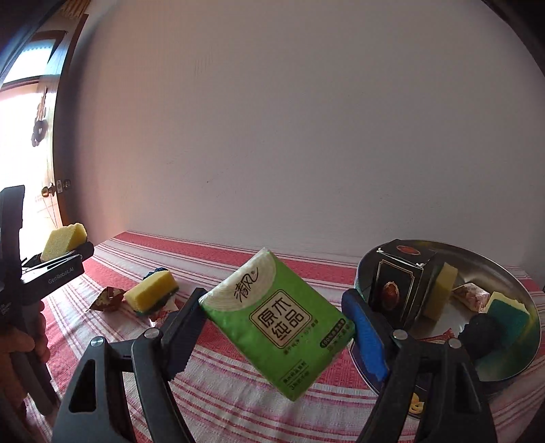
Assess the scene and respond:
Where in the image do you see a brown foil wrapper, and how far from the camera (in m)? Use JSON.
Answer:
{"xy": [108, 298], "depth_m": 0.215}

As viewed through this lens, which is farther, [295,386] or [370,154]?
[370,154]

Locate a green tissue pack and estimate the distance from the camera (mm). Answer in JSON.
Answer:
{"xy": [278, 322], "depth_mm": 88}

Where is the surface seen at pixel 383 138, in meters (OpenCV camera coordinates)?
(0.175, -0.153, 0.281)

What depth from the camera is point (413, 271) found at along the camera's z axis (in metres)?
0.15

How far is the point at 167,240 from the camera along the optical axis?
1.553 feet

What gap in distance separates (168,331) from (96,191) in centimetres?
82.7

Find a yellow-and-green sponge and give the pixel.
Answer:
(509,312)

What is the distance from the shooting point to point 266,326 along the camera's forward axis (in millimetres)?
87

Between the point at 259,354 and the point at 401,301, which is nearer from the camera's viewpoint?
the point at 259,354

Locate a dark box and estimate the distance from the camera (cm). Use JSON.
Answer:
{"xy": [398, 286], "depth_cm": 16.8}

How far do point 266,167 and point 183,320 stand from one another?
32.2 centimetres

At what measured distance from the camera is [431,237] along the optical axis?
30.6 centimetres

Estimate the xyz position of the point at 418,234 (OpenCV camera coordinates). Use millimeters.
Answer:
(258, 2, 315)

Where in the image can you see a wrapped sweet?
[471, 295]

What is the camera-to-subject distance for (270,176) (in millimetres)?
366

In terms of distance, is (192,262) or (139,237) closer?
(192,262)

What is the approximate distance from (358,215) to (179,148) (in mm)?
392

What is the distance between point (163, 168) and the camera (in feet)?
1.43

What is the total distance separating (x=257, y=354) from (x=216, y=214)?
38.2 cm

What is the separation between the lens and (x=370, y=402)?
11.9cm

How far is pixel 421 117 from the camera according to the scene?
0.24 meters
